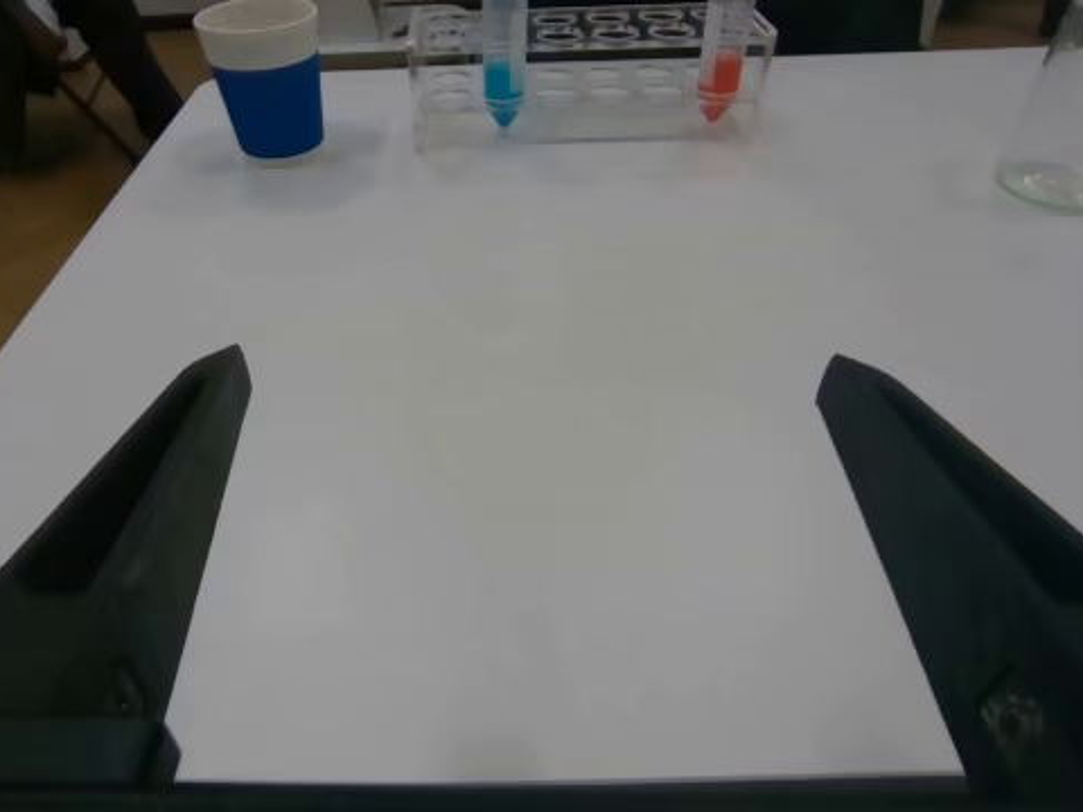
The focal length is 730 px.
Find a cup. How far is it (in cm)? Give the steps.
Pixel: (253, 32)
Edges: (218, 81), (319, 76)
Span in pixels = √((319 - 218)² + (81 - 76)²) = 101 px
Real span ≈ 6.3 cm
Depth = focal length · real span / span in pixels = 730 · 6.3 / 101 = 45.5 cm
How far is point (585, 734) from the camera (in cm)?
22.0
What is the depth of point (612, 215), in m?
0.441
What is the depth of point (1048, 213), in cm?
42.5
